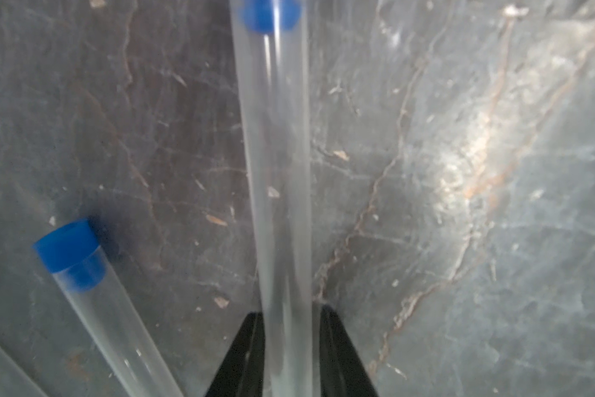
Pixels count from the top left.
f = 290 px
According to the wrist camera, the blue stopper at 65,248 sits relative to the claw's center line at 24 mm up.
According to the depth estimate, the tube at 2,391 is 143 mm from the camera.
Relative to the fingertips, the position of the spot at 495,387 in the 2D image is lower.
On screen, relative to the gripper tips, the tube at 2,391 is lower.
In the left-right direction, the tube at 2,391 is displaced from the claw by 144 mm to the left.
